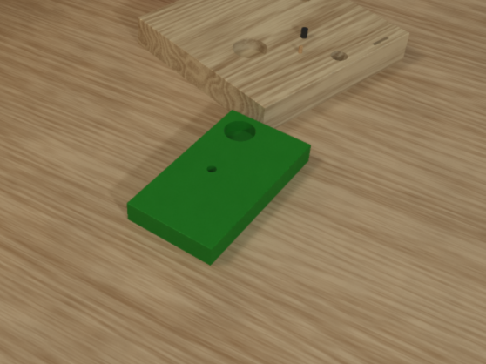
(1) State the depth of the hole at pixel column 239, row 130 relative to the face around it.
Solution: 1.2 centimetres
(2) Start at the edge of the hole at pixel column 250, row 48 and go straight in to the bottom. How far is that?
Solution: 1.2 centimetres
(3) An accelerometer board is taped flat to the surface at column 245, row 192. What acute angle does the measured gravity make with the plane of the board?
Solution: 90°
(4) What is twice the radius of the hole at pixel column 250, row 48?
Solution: 3.5 centimetres
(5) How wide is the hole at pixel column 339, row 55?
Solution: 1.7 centimetres
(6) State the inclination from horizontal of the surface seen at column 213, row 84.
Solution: 90°
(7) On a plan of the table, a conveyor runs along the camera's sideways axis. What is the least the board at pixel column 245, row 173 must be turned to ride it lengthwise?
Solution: 57°
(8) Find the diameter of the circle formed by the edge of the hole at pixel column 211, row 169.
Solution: 0.9 centimetres
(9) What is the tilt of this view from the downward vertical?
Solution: 47°
